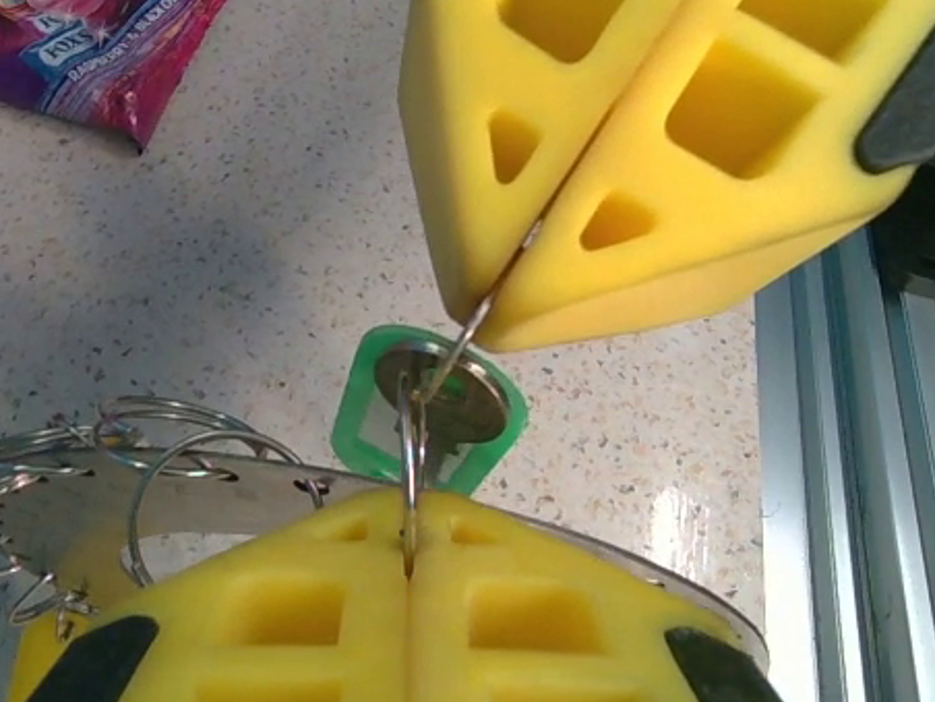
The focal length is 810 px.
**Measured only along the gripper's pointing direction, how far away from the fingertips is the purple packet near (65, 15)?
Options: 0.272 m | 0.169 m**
0.272 m

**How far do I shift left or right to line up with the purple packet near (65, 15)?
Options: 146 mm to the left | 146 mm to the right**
146 mm to the left

